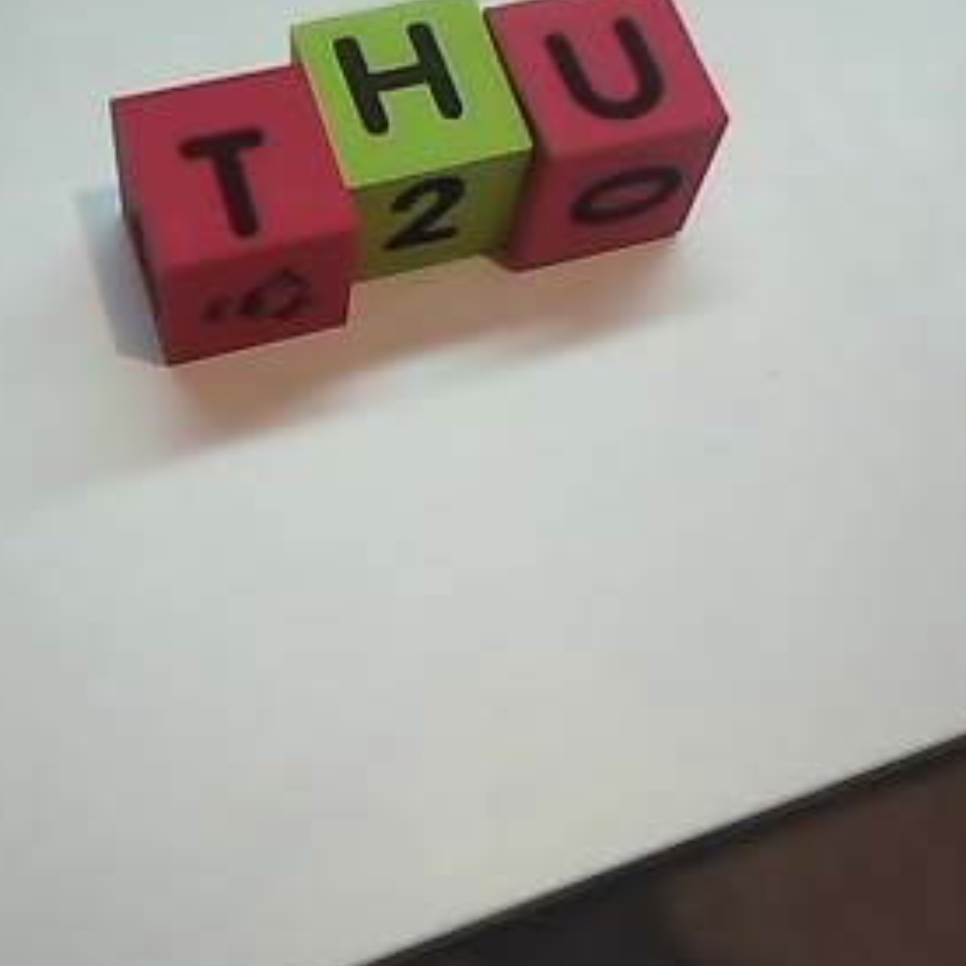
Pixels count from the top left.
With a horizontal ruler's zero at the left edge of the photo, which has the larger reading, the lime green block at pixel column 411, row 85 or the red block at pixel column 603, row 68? the red block
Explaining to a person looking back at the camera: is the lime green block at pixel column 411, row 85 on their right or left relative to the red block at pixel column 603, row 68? right
